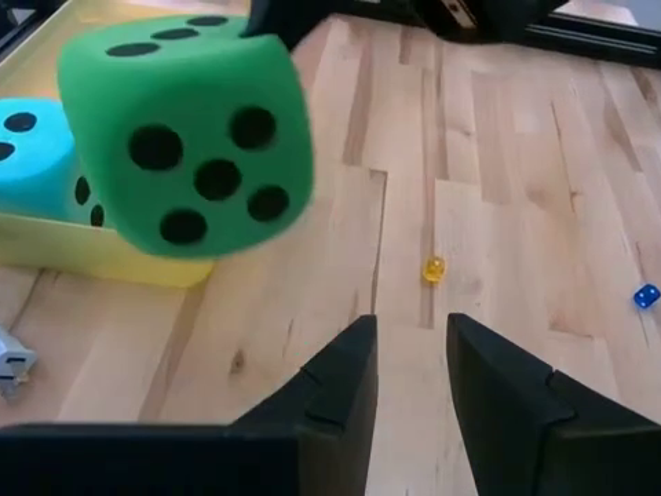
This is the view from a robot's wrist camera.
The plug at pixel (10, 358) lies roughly 25.7 cm from the fingertips.
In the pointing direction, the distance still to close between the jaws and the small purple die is 21.6 cm.
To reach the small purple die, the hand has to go right.
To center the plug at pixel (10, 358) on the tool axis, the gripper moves 21.4 cm left and 8.5 cm down.
